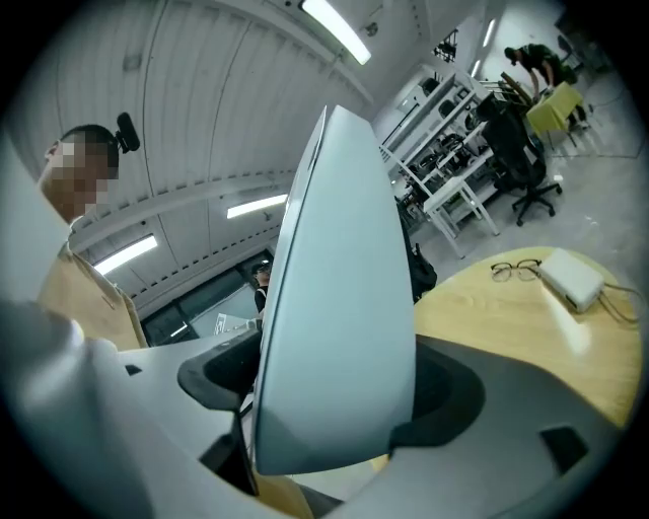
estimated 3D distance, the point at 239,142 to the point at 460,244 - 3.4 metres.
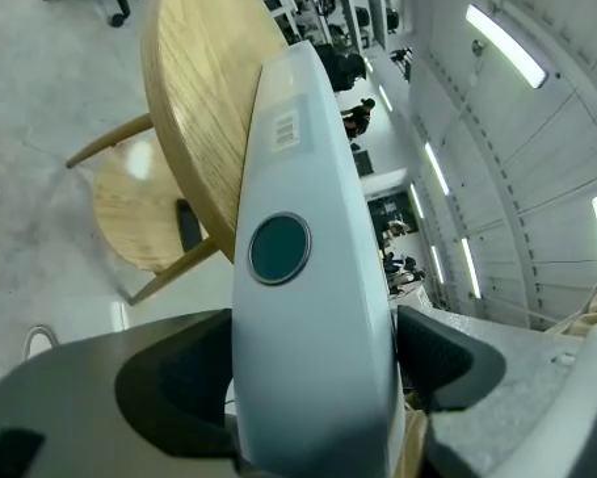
estimated 3D distance, the point at 475,146 to the point at 480,71 - 1.1 metres.
